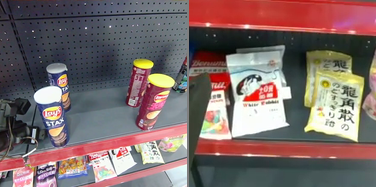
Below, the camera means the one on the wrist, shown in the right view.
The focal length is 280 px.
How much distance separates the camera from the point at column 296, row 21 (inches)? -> 13.7 inches
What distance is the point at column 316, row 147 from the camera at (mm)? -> 685 millimetres
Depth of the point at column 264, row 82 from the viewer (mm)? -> 723 millimetres
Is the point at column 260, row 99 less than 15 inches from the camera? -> no
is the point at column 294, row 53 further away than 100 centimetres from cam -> no
